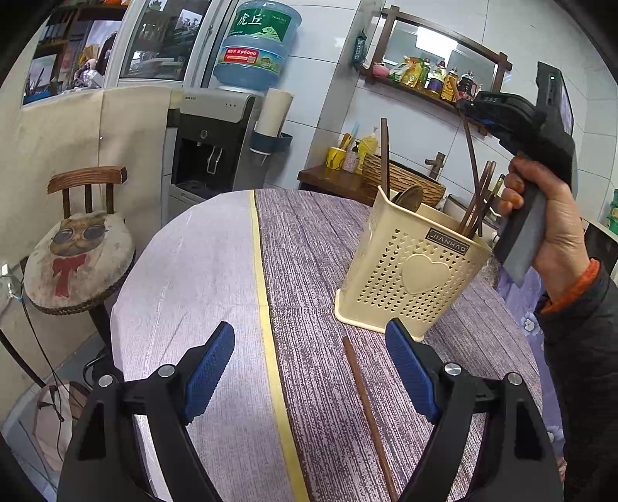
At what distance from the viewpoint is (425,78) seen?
82.0cm

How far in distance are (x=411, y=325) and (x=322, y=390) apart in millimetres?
144

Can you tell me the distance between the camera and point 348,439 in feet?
0.520

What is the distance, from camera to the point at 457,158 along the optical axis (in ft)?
3.296

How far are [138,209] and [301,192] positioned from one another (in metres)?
0.664

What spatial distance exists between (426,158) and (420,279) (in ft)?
3.702

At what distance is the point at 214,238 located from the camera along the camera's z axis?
33.9 centimetres

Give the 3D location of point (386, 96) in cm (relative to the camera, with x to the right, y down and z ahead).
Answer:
(40.4, -86.5, 99.3)

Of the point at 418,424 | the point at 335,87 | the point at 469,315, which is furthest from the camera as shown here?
the point at 335,87

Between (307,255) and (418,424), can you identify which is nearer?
(418,424)

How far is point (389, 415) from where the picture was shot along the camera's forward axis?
0.609ft

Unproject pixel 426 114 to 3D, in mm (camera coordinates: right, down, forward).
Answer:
(611, -761, 964)

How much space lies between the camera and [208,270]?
0.923 ft

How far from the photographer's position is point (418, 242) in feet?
0.689

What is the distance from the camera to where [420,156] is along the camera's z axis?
1079 millimetres

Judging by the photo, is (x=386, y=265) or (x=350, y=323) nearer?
(x=386, y=265)

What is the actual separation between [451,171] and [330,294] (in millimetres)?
1162

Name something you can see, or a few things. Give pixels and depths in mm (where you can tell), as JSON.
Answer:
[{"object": "table", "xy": [309, 251], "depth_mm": 387}, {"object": "water dispenser", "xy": [216, 142]}]
